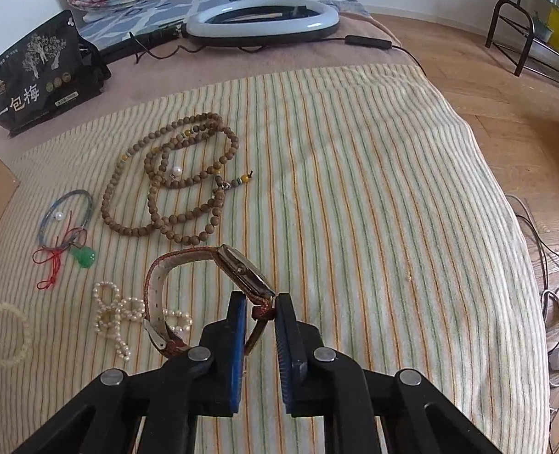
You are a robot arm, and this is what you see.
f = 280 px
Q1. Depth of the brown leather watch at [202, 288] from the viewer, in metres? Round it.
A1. 0.18 m.

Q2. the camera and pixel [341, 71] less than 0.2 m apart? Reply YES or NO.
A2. NO.

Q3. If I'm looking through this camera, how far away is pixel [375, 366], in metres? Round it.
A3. 0.15 m.

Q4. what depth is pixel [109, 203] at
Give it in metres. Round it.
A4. 0.21 m.

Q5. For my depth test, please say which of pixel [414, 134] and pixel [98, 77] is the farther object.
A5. Pixel [98, 77].

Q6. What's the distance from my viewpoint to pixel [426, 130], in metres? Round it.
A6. 0.23 m.

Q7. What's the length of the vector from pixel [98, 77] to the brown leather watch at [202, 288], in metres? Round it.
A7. 0.38 m.

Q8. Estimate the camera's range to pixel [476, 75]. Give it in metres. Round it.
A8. 0.89 m.

